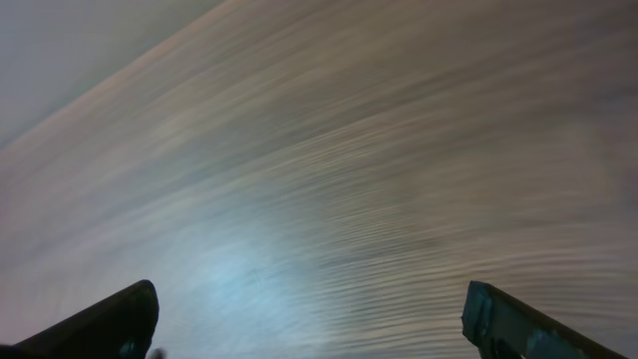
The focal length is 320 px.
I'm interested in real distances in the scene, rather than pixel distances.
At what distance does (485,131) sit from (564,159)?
4.3 cm

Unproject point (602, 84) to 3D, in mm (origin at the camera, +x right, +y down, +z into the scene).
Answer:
(158, -52, 176)

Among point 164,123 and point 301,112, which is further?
point 164,123

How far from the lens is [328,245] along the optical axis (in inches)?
8.60

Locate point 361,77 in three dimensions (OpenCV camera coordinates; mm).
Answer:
(36, -80, 253)

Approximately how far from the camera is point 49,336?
0.200 ft

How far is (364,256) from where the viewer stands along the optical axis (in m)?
0.20

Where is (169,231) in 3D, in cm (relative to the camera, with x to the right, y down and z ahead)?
(-13.3, 4.8, 29.3)

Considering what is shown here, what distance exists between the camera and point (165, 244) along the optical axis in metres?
0.29

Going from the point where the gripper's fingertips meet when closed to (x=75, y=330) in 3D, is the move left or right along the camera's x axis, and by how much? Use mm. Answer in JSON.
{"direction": "left", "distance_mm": 47}

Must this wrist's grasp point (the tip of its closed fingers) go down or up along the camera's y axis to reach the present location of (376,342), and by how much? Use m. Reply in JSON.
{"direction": "down", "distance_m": 0.059}

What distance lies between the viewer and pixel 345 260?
0.21 m

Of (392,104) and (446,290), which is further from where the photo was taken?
(392,104)

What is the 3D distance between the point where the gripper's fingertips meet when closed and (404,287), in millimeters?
111

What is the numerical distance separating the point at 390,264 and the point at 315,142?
10.9 centimetres

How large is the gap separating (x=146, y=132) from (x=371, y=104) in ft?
0.87

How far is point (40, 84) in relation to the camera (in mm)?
472

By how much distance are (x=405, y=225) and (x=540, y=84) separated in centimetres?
11.7

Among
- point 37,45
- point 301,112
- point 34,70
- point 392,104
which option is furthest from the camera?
point 34,70

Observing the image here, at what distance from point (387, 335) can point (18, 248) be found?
0.48 meters

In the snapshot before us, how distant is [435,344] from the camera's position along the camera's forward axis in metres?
0.17

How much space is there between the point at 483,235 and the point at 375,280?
0.07 m

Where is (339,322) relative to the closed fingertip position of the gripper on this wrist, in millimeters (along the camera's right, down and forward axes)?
(15, 54, 104)

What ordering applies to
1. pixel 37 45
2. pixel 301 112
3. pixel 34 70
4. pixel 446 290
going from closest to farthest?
pixel 446 290 → pixel 301 112 → pixel 37 45 → pixel 34 70

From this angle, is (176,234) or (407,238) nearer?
(407,238)

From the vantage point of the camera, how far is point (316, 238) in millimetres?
225

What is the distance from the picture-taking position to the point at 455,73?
0.22m
